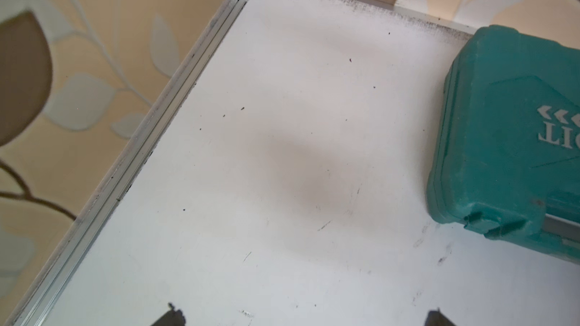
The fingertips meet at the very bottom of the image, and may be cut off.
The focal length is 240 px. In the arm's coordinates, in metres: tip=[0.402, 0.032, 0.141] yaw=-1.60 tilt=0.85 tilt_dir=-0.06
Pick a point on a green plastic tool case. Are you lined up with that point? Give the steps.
Green plastic tool case: at (542, 171)
Going straight down, the gripper lands at: (301, 306)
Gap right in the image ≈ 0.191 m
Gap up in the image ≈ 0.093 m
Image right, in the arm's axes = (cos(yaw), sin(yaw)) = (cos(-1.60), sin(-1.60)) = (-0.029, -1.000)
Image up, in the arm's axes = (-sin(yaw), cos(yaw)) = (1.000, -0.029)
Move = gap right × image right + gap up × image up = 0.191 × (-0.029, -1.000) + 0.093 × (1.000, -0.029) = (0.087, -0.194) m
New position = tip + move = (0.402, 0.032) + (0.087, -0.194) = (0.489, -0.162) m
Length of the move = √(0.087² + (-0.194)²) = 0.213 m
Lined up (within 0.02 m)? 0.213 ≥ 0.02, so no
